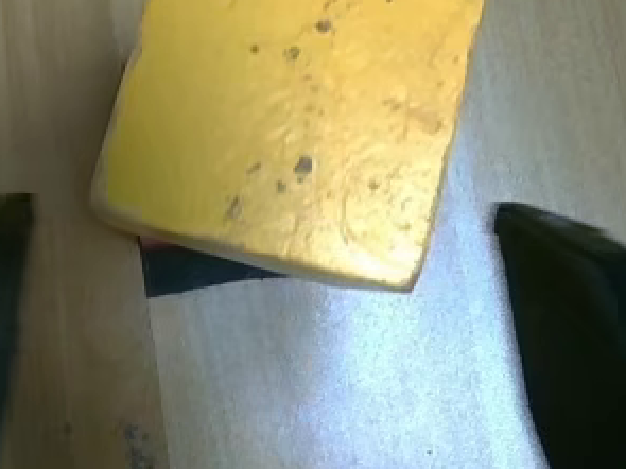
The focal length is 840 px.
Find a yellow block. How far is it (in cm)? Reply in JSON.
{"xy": [291, 90], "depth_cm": 9.4}
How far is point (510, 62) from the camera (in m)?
0.221
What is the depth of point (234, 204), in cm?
9.2
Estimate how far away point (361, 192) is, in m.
0.092
